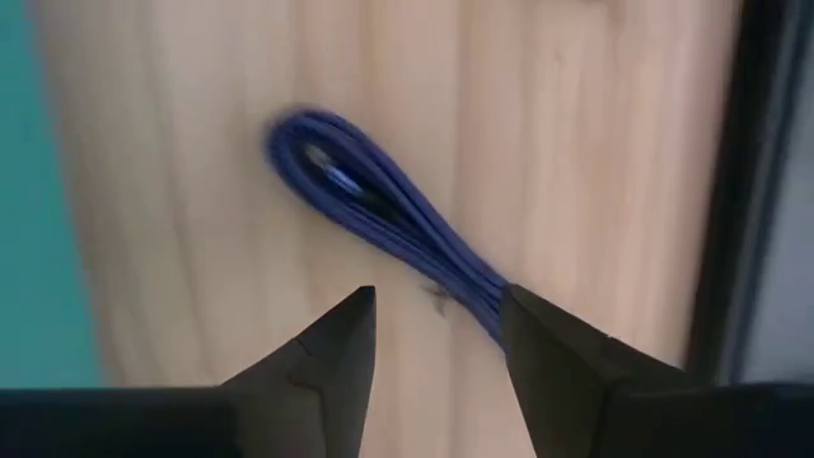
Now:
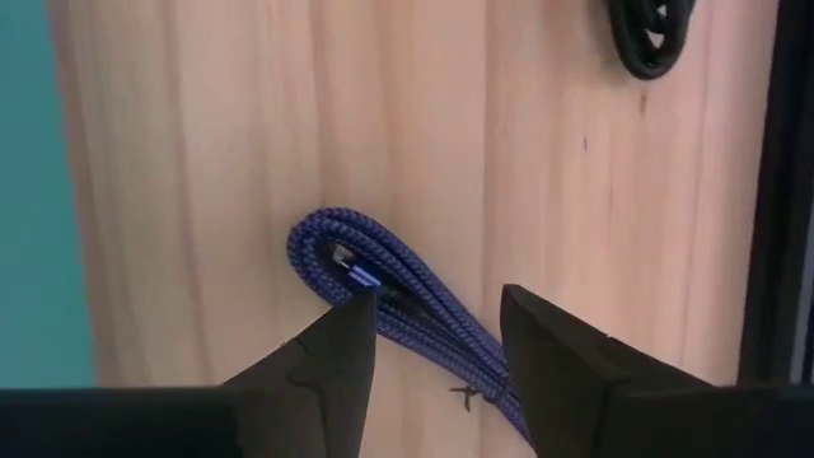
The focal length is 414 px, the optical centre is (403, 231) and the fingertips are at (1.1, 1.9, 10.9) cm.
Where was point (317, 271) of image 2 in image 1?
[298, 174]
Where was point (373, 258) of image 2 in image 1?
[353, 165]
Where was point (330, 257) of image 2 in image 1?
[307, 157]
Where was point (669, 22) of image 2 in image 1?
out of view
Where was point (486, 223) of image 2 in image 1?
[458, 134]
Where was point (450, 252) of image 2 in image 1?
[424, 161]
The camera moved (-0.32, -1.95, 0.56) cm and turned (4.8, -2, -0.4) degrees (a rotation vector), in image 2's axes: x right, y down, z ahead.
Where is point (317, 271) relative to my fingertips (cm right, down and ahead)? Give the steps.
In image 1: (298, 174)
Lens distortion: small
With the camera's turn undone = (298, 174) rotated by (-4.8, 2, 0.4) degrees = (314, 209)
Shift in y = 209 - 271 = -62 px
Pixels from centre = 209 - 231 = -22 px
Depth = (focal length * move down - pixels from centre * move ahead) / shift = (414 * (-1.95) - (-22) * 0.56) / (-62) = (-807.3 - (-12.32)) / (-62) = -794.98 / (-62) = 12.8 cm
Right of the camera = (x - centre x) * depth / focal length = (317 - 403) * 12.8 / 414 = -2.7 cm
Down from the camera = (y - centre y) * depth / focal length = (271 - 231) * 12.8 / 414 = 1.2 cm
Offset = (right, down, depth) - fingertips = (-2.7, 1.2, 12.8) - (1.1, 1.9, 10.9) = (-3.8, -0.7, 1.9) cm
If I closed now, would that point be between the fingertips? no
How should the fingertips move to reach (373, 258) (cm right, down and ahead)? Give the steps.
In image 1: (353, 165)
Lens distortion: small
With the camera's turn undone = (353, 165) rotated by (-4.8, 2, 0.4) degrees = (368, 200)
Shift in y = 200 - 258 = -58 px
Pixels from centre = 200 - 231 = -31 px
Depth = (focal length * move down - pixels from centre * move ahead) / shift = (414 * (-1.95) - (-31) * 0.56) / (-58) = (-807.3 - (-17.36)) / (-58) = -789.94 / (-58) = 13.6 cm
Right of the camera = (x - centre x) * depth / focal length = (373 - 403) * 13.6 / 414 = -1.0 cm
Down from the camera = (y - centre y) * depth / focal length = (258 - 231) * 13.6 / 414 = 0.9 cm
Offset = (right, down, depth) - fingertips = (-1.0, 0.9, 13.6) - (1.1, 1.9, 10.9) = (-2.1, -1.0, 2.7) cm
If I closed now, would that point be between the fingertips? no
